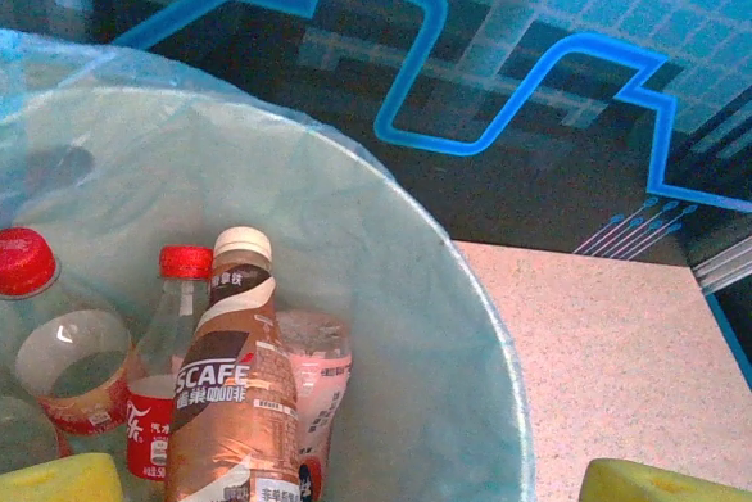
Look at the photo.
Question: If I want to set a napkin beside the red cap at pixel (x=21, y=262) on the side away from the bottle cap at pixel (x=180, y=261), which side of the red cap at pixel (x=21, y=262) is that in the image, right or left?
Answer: left

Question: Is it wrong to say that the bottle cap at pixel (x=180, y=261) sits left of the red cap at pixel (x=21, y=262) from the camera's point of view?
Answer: yes

